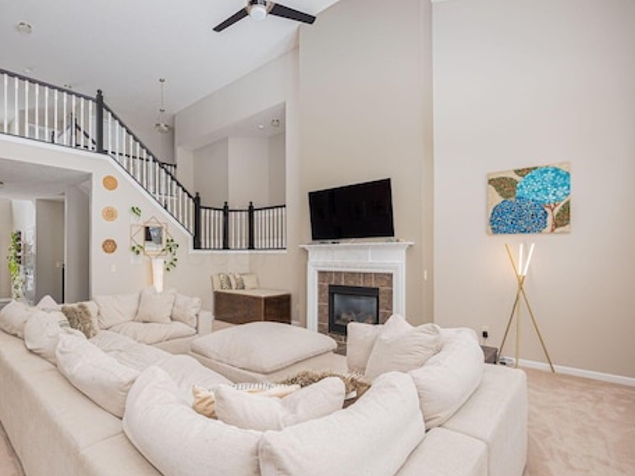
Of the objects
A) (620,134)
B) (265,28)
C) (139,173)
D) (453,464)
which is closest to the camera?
(453,464)

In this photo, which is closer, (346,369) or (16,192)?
(346,369)

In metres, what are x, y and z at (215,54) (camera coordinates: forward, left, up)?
(6.61, 1.75, 3.07)

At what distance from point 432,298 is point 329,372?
294 cm

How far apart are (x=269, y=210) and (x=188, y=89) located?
3.07m

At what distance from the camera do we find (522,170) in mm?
4723

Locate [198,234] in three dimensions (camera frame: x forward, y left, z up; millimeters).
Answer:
(7152, 2231, 62)

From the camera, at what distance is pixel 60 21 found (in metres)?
5.41

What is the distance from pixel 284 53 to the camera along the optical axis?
21.8 feet

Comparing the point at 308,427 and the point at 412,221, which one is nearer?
the point at 308,427

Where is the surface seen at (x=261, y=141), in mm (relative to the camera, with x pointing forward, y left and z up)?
(8645, 1269, 2105)

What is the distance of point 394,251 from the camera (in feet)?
16.8

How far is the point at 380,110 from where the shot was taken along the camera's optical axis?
5.32 m

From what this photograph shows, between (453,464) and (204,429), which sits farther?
(453,464)

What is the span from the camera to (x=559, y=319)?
4.56m

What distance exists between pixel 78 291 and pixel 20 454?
19.6ft

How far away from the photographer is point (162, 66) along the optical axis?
684cm

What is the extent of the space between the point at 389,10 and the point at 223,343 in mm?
4624

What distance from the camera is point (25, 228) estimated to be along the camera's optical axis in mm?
9365

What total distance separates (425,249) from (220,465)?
14.3 ft

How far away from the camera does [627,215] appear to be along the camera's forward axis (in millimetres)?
4270

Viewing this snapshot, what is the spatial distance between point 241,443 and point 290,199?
550cm

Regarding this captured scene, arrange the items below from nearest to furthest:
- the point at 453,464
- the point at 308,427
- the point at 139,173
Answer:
the point at 308,427
the point at 453,464
the point at 139,173
